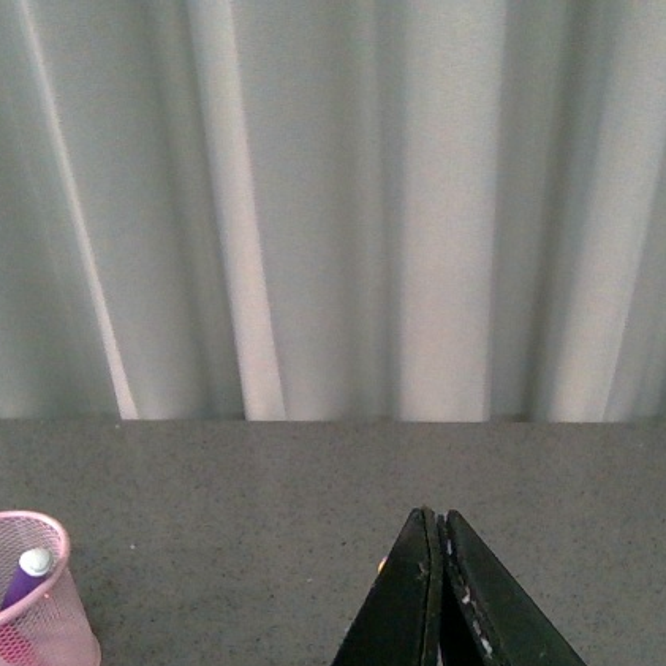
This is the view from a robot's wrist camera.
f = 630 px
How far is the purple pen displaced sideways from the gripper fingers?
=> 0.177 m to the left
Where along the depth axis is the purple pen, counting from the camera?
=> 0.313 m
Which direction along the image's vertical axis must the gripper shift to point at the purple pen?
=> down
